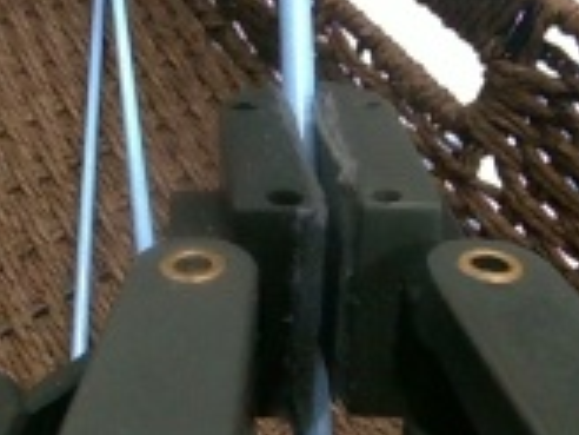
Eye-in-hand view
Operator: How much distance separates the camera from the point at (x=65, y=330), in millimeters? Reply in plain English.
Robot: Looking through the camera, the point at (x=65, y=330) is about 240 mm away.
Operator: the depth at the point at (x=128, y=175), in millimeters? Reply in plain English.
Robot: The depth of the point at (x=128, y=175) is 276 mm.
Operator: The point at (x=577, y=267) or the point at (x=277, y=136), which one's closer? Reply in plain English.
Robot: Of the point at (x=277, y=136) and the point at (x=577, y=267), the lower depth value goes to the point at (x=277, y=136).
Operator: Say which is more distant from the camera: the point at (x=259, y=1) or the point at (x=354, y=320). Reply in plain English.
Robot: Given the point at (x=259, y=1) and the point at (x=354, y=320), the farther one from the lens is the point at (x=259, y=1).
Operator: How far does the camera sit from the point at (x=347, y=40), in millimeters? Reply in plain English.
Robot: The distance between the lens and the point at (x=347, y=40) is 265 mm.
